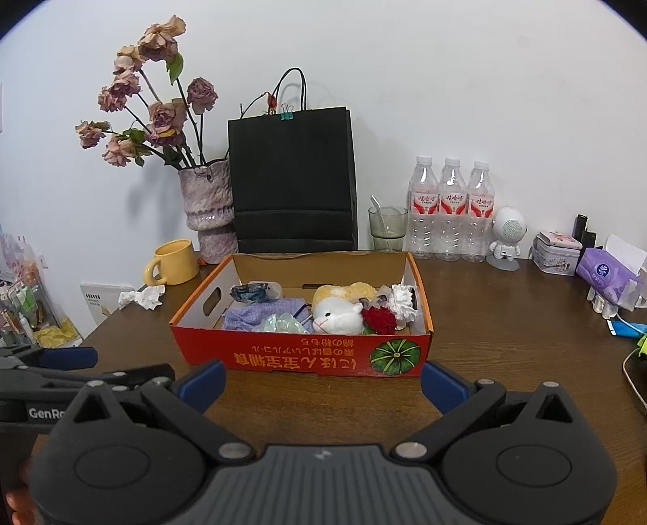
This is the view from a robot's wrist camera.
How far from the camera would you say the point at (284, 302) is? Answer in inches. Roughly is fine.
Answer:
18 inches
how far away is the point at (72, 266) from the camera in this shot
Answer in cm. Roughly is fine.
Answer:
101 centimetres
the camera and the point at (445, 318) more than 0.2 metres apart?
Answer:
yes
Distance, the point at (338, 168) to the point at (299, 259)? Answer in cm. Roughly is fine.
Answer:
18 centimetres
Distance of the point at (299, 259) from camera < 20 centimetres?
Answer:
no
